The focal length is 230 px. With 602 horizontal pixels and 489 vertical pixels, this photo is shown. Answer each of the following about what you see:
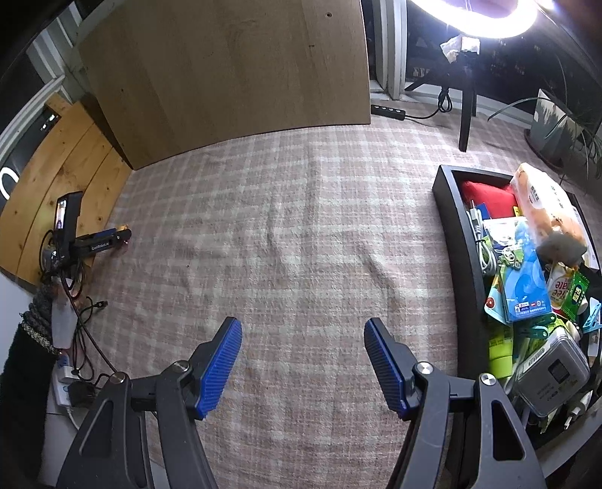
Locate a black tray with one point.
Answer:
(456, 233)

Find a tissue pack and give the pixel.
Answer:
(545,203)

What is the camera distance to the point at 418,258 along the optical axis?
243 millimetres

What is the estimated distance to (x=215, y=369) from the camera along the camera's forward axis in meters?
0.077

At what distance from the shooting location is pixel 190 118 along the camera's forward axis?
13.77 inches

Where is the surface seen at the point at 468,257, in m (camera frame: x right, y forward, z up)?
(0.164, 0.186, 0.003)

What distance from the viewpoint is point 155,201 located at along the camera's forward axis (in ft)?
1.213

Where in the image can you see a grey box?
(553, 372)

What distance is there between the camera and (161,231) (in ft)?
1.091

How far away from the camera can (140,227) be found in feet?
1.154

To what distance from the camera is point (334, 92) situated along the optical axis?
0.307 meters

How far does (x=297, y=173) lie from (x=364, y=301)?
0.670 ft

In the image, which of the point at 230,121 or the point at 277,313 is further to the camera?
the point at 230,121

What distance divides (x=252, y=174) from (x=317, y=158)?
10.4 centimetres

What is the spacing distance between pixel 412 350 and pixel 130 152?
0.664 meters

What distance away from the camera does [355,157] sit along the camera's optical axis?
1.045 ft

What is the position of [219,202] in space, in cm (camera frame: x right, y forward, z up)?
(-12.5, 32.9, 8.9)

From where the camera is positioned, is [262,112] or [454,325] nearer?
[454,325]

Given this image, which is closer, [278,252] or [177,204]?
[278,252]

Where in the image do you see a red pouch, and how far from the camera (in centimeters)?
(487, 199), 20.7 centimeters

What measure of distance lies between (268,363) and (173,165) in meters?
0.429
